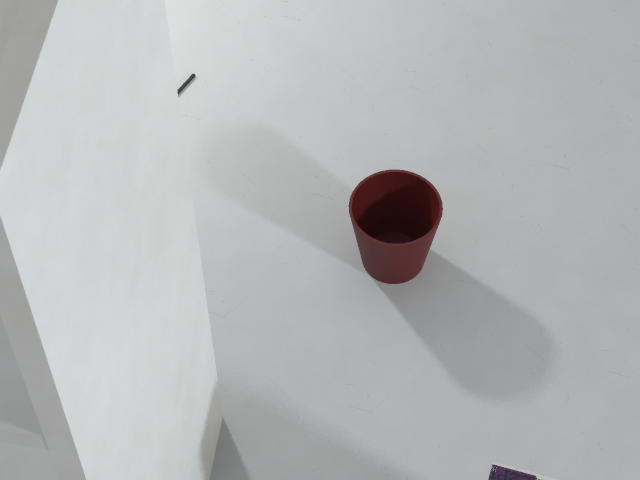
Camera distance of the spot at pixel (107, 445)?
[A] 6.8 ft [B] 3.1 ft [C] 1.4 ft
Answer: B
If you stretched a string from the cup seen at (395, 221) straight to the spot at pixel (202, 369), how long would it be?
[A] 5.0 ft [B] 2.4 ft [C] 1.1 ft
Answer: C
Who's farther from the camera here, the spot at pixel (202, 369) or the spot at pixel (386, 118)?
[A] the spot at pixel (202, 369) [B] the spot at pixel (386, 118)
Answer: B
depth of the spot at pixel (363, 447)
[A] 4.7 ft [B] 8.8 ft
Answer: A
the depth at the cup seen at (395, 221)?
[A] 5.1 ft [B] 21.8 ft [C] 45.3 ft [D] 10.5 ft
Answer: A
